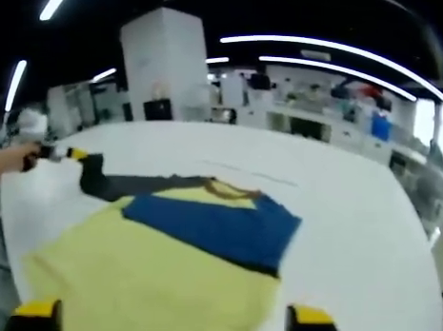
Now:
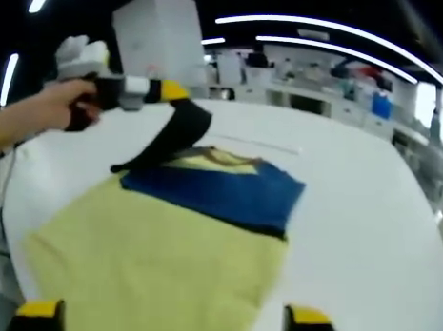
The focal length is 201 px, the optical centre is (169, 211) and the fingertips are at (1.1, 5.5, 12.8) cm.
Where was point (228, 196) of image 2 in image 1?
[225, 231]
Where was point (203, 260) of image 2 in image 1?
[198, 295]
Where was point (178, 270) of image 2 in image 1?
[174, 303]
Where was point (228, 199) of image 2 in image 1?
[225, 234]
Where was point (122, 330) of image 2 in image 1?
out of view
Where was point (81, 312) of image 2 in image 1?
out of view
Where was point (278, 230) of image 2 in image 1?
[272, 268]
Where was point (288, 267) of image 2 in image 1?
[279, 304]
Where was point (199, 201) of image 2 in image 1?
[197, 235]
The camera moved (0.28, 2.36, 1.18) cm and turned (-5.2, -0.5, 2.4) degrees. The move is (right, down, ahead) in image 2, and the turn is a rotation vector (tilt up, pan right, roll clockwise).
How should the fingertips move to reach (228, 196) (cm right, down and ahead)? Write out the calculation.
In image 1: (225, 231)
Lens distortion: too large to triangulate
Estimated depth ≈ 29.8 cm
Right of the camera ≈ 9.0 cm
Down from the camera ≈ -2.3 cm
From the fingertips = (right, down, depth) − fingertips = (9.0, -2.3, 29.8) − (1.1, 5.5, 12.8) = (7.9, -7.8, 17.0) cm
Would the fingertips close on that exact spot? no
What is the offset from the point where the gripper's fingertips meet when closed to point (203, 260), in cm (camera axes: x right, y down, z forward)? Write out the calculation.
In image 1: (198, 295)
Lens distortion: too large to triangulate
Estimated depth ≈ 22.0 cm
Right of the camera ≈ 3.9 cm
Down from the camera ≈ 5.5 cm
From the fingertips = (right, down, depth) − fingertips = (3.9, 5.5, 22.0) − (1.1, 5.5, 12.8) = (2.8, 0.0, 9.2) cm
Would the fingertips close on that exact spot? no
